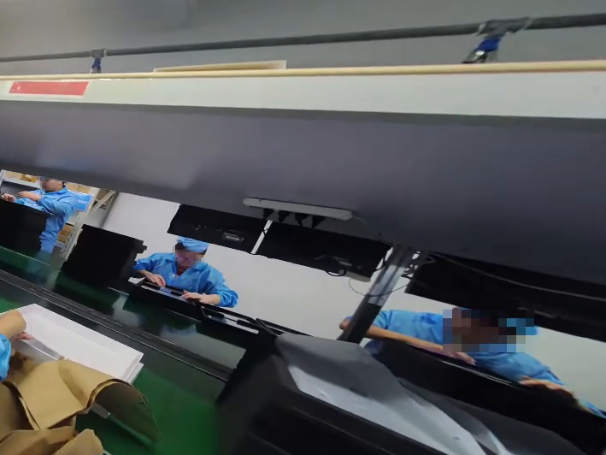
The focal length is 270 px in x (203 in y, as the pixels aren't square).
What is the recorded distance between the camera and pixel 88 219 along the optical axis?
6.716ft

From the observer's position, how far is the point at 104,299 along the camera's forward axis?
1.318 m

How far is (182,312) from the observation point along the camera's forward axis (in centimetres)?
128.4

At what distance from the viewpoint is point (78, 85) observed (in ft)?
1.153

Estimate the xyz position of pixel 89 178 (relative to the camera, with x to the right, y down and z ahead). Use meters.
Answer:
(-0.927, -0.388, 1.208)

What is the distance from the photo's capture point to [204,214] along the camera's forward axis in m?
1.275

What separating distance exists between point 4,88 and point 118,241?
1.080 meters

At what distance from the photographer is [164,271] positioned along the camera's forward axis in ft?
4.944

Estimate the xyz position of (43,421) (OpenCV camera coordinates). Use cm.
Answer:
(-23.4, 30.6, 20.6)

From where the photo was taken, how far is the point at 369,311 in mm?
1397

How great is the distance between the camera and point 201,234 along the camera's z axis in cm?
123.9

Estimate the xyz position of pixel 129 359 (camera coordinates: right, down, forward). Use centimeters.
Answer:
(-26.2, 35.3, 46.6)

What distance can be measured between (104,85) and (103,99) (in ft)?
0.084

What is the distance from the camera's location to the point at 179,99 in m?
0.414
